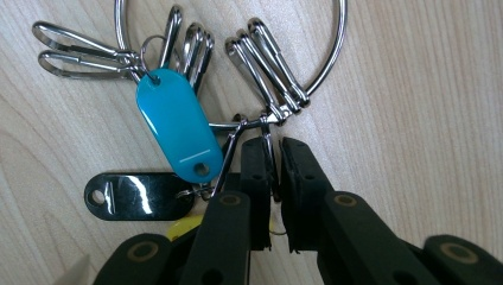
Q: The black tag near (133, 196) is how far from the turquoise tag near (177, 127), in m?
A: approximately 0.039 m
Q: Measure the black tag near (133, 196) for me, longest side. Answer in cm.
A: approximately 4.8 cm
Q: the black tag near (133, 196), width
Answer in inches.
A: approximately 0.8 in
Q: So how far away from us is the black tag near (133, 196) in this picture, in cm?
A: approximately 11.0 cm
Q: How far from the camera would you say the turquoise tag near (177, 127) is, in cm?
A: approximately 9.7 cm
